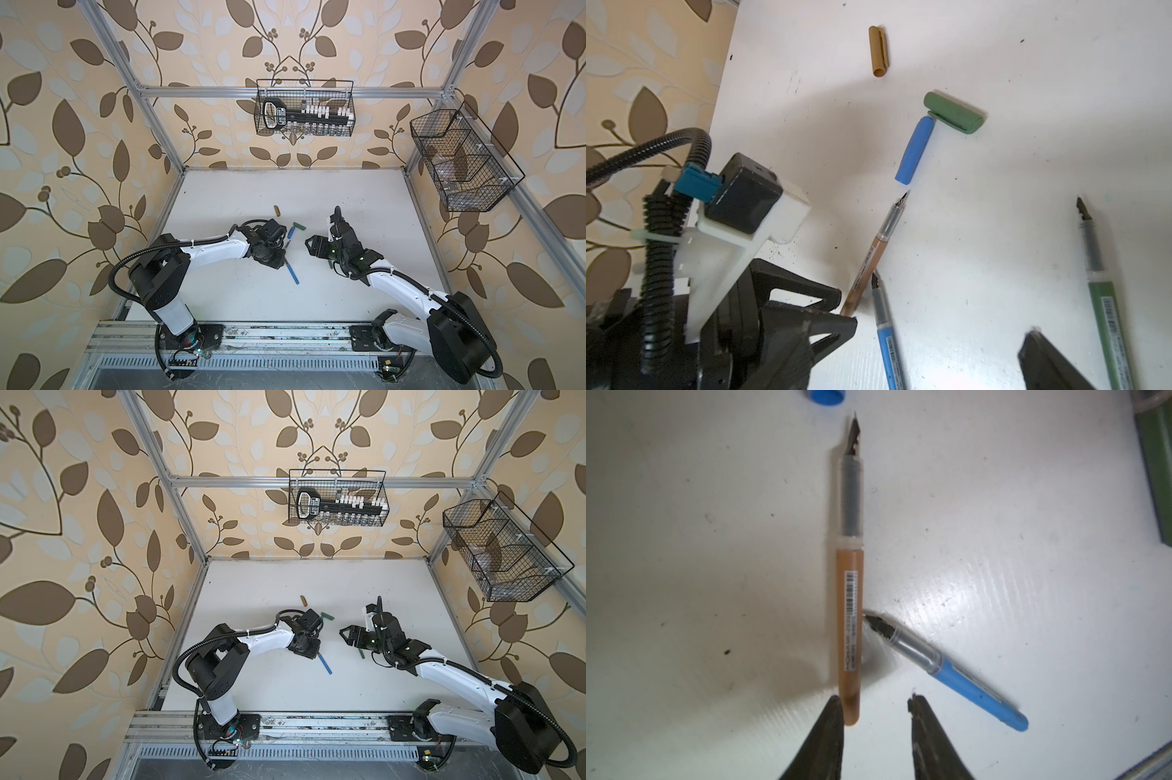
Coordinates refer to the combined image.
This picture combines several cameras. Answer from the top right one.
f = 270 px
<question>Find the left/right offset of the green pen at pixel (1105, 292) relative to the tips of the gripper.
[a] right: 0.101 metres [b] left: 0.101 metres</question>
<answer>[a]</answer>
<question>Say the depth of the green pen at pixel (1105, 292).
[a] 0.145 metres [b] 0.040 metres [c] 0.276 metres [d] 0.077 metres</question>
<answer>[a]</answer>
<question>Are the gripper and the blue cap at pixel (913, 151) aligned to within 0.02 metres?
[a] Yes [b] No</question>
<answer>[a]</answer>
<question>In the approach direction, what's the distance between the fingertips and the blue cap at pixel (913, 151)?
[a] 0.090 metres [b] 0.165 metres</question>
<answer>[b]</answer>
